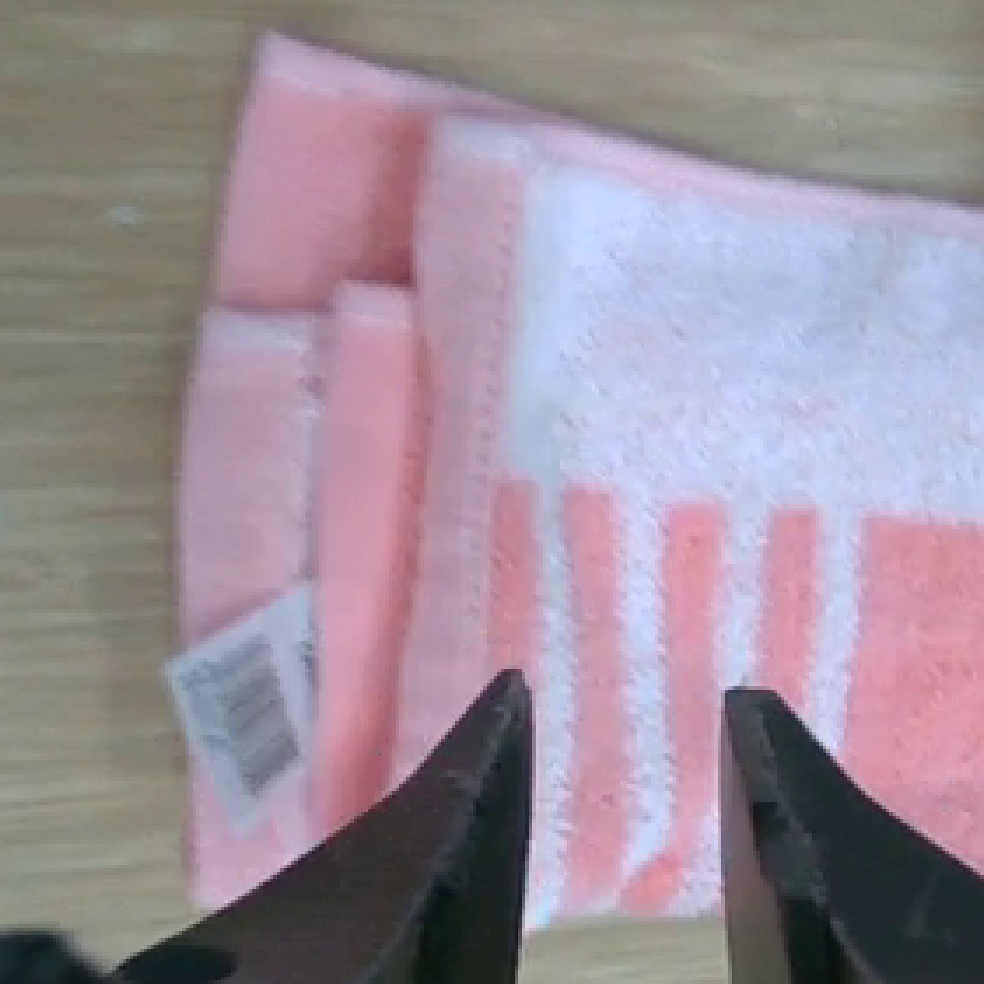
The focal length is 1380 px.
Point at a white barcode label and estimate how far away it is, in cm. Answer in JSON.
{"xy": [246, 681], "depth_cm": 21.4}
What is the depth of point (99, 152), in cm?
20.6
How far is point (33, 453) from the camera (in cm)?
21.5
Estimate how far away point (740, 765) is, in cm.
12.0
